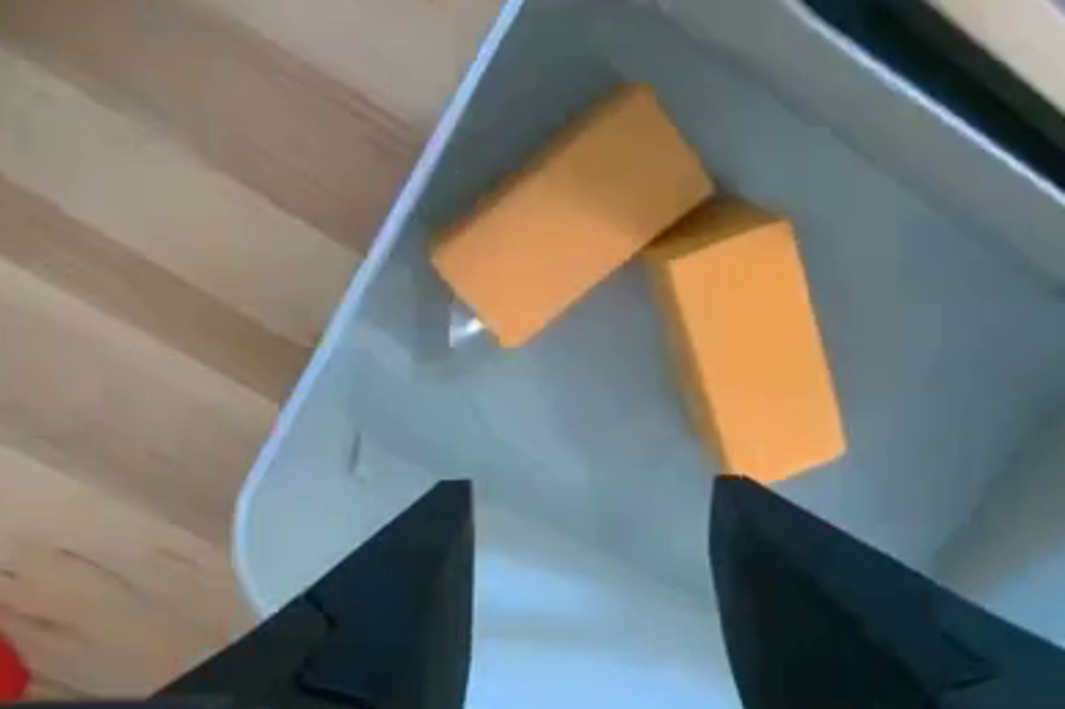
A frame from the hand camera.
[request] Give an estimate of the overall length of the orange block seen at (x=605, y=188).
A) 2.2 centimetres
B) 10.1 centimetres
C) 6.1 centimetres
D) 3.7 centimetres
[reply] C)
[request] Width across the orange block seen at (x=605, y=188), please.
A) 3.1 centimetres
B) 0.5 centimetres
C) 1.0 centimetres
D) 1.7 centimetres
[reply] A)
[request] please estimate depth for the orange block seen at (x=605, y=188)
A) 30.4 centimetres
B) 20.3 centimetres
C) 45.6 centimetres
[reply] B)
